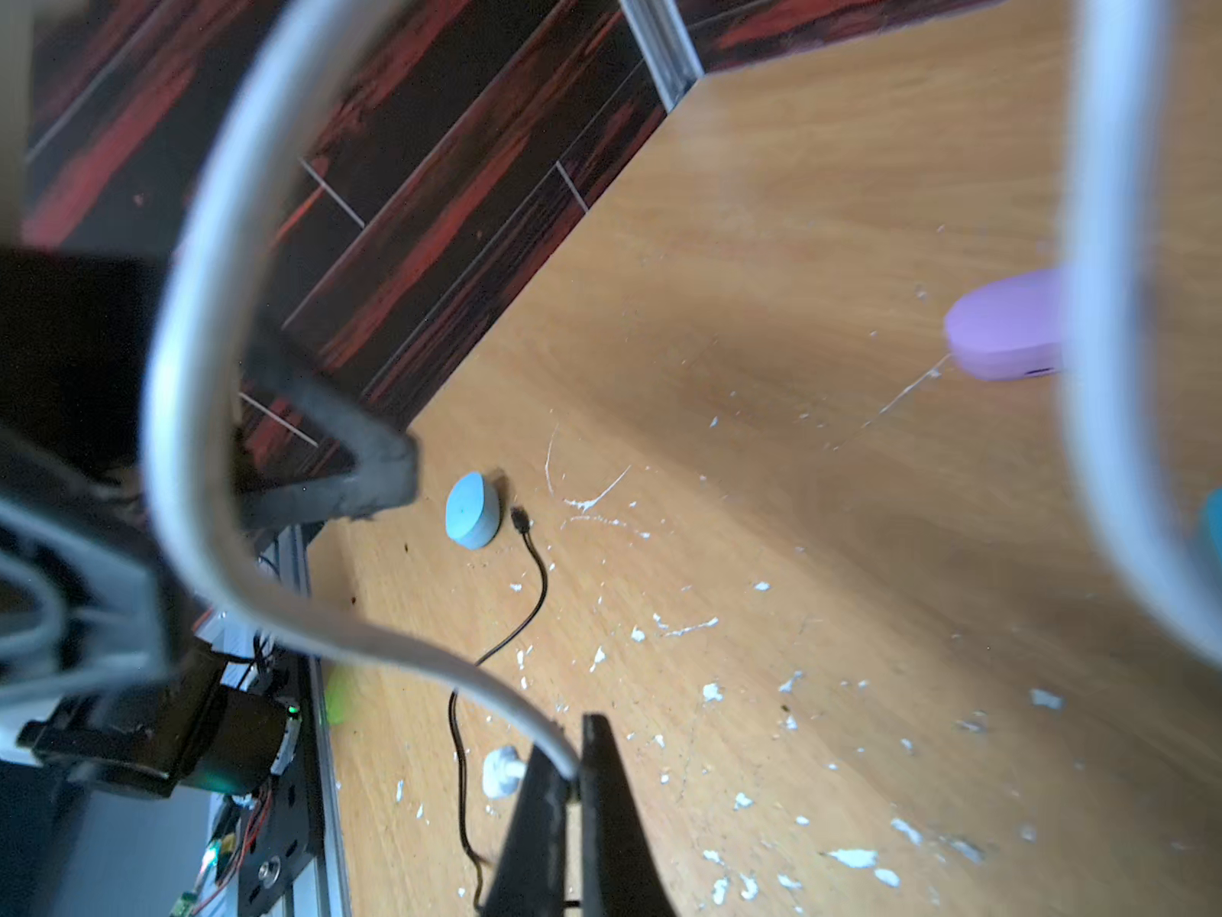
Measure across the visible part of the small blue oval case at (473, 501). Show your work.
Real size ≈ 5.8 cm
Edge pixels: (473, 472), (473, 549)
Apparent size = 549 − 472 = 77 px
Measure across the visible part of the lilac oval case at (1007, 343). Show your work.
Real size ≈ 4.3 cm
Edge pixels: (999, 281), (1012, 378)
Apparent size = √((1012 − 999)² + (378 − 281)²) = 98 px
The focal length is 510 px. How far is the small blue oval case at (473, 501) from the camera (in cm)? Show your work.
Depth = focal length × real size / apparent size = 510 × 5.8 / 77 = 38.4 cm
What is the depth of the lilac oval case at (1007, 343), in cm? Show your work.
Depth = focal length × real size / apparent size = 510 × 4.3 / 98 = 22.4 cm
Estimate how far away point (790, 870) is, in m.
0.188
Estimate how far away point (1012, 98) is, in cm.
31.7
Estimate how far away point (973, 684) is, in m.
0.185
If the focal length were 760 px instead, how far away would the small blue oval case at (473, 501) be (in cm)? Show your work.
Depth = focal length × real size / apparent size = 760 × 5.8 / 77 = 57.2 cm
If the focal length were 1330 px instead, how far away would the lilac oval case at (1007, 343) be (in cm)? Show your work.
Depth = focal length × real size / apparent size = 1330 × 4.3 / 98 = 58.4 cm
